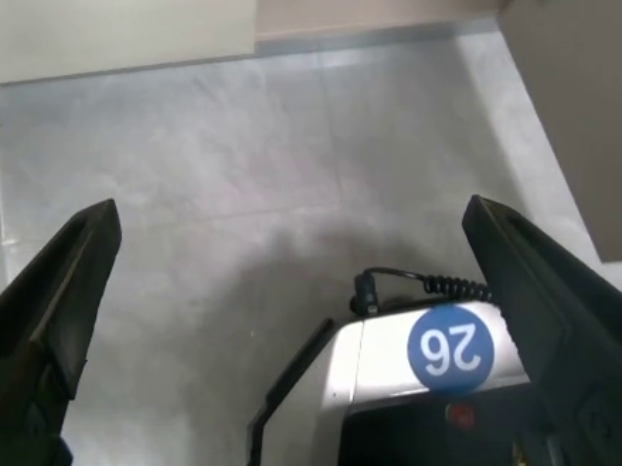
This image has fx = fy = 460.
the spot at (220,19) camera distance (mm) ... 578
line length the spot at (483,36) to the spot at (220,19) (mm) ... 503
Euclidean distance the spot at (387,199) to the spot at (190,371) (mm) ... 416
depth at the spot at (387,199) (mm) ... 779
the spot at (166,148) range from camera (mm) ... 730
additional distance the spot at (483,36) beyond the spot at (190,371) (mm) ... 159
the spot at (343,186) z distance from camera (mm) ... 771
